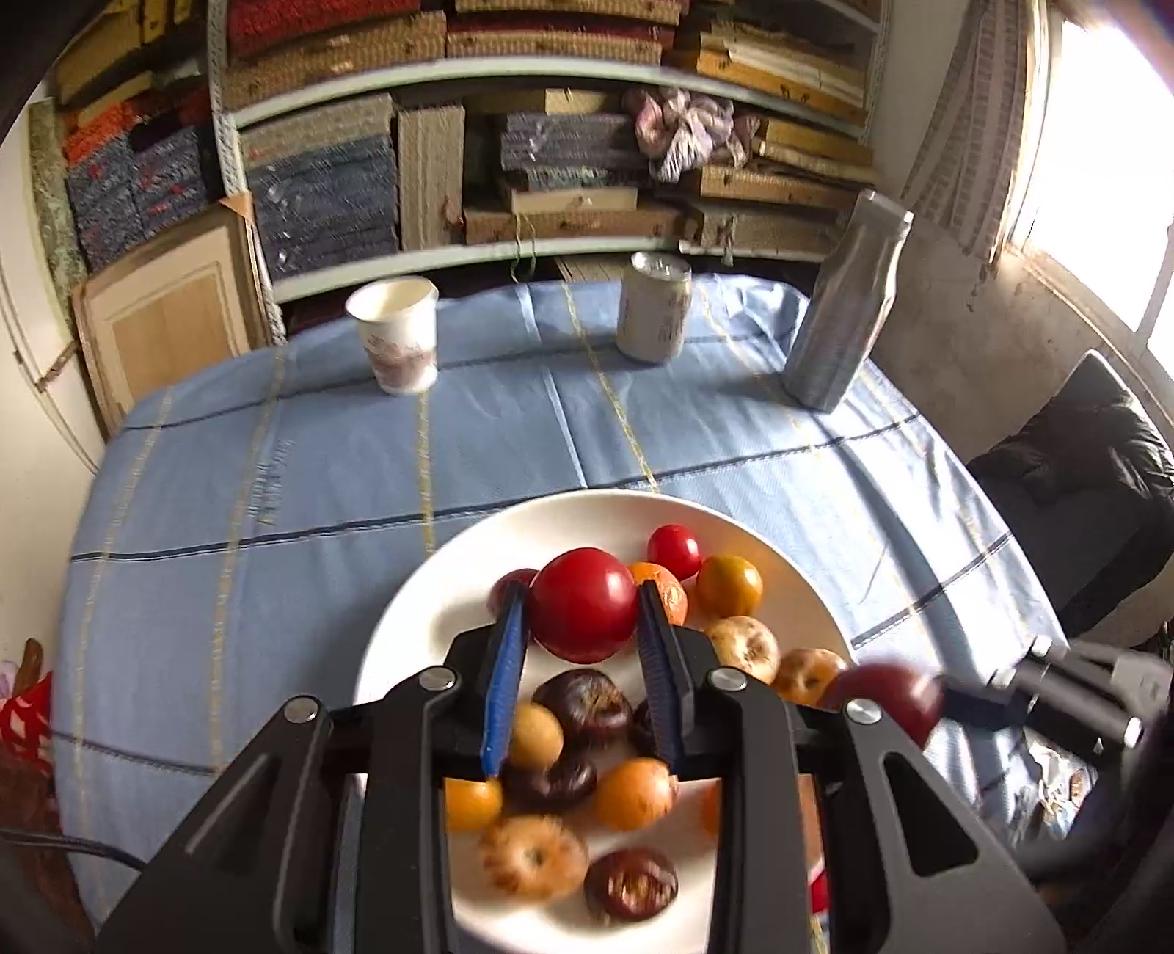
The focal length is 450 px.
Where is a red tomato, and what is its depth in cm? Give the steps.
Pixel: (584, 606)
Edge pixels: (583, 547), (583, 664)
Size in the image = 664 - 547 = 117 px
Physical size ~ 3.0 cm
Distance from the camera = focal length * physical size / size in the image = 450 * 3.0 / 117 = 11.5 cm
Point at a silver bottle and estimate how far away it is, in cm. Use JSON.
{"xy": [844, 309], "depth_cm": 31.5}
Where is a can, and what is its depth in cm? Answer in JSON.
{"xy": [654, 305], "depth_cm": 36.0}
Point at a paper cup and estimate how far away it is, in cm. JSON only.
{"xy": [397, 335], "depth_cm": 31.2}
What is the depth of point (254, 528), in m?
0.26
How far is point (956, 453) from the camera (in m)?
1.12
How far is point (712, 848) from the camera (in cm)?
16.0
